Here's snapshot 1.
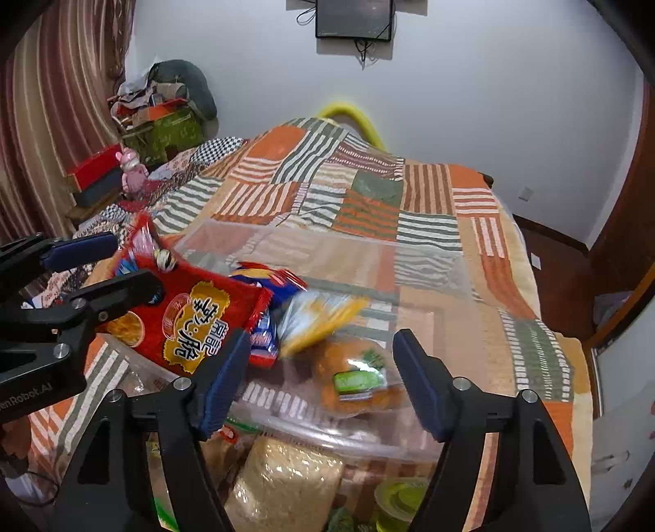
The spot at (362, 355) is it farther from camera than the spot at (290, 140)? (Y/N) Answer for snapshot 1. N
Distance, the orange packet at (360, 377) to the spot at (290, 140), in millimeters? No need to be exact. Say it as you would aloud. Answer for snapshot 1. six hundred sixty-eight millimetres
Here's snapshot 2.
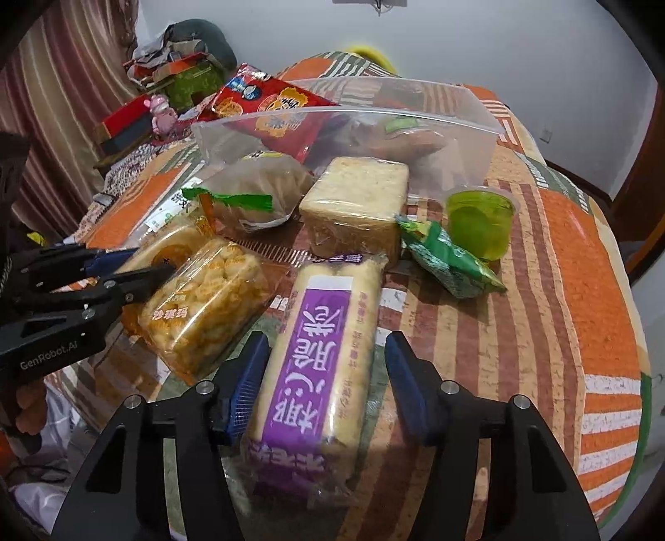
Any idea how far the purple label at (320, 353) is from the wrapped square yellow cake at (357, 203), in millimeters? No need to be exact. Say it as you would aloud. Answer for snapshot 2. eighty-two millimetres
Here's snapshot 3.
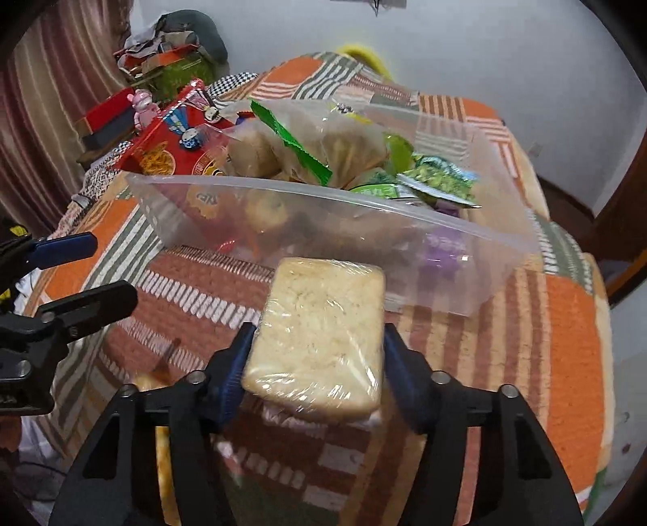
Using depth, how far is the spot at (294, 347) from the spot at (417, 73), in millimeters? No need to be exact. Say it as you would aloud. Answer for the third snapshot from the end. one thousand four hundred sixty-two millimetres
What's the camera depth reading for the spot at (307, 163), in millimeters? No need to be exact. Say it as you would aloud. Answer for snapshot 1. five hundred sixty-two millimetres
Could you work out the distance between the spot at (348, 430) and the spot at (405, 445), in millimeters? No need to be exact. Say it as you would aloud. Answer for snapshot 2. twenty-nine millimetres
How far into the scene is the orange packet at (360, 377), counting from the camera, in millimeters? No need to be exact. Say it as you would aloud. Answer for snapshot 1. one hundred forty-five millimetres
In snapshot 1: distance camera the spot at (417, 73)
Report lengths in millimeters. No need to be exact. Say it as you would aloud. nine hundred sixty millimetres
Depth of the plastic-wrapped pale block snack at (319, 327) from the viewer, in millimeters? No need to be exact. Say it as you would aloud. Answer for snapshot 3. one hundred four millimetres
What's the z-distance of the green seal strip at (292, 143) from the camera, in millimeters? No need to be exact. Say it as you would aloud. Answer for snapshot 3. one hundred eight millimetres
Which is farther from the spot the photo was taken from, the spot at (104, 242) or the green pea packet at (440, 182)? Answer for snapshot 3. the spot at (104, 242)
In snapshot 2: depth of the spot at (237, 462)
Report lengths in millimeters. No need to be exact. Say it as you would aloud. eighty-three millimetres
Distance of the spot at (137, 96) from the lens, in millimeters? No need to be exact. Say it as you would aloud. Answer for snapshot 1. one thousand forty-seven millimetres
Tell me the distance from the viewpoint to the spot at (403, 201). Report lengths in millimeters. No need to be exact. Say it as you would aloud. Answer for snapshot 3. one hundred nineteen millimetres
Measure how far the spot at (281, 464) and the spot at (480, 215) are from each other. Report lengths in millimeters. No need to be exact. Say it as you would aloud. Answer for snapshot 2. one hundred fifty-nine millimetres
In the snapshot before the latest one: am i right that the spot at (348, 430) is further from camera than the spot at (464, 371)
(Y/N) N
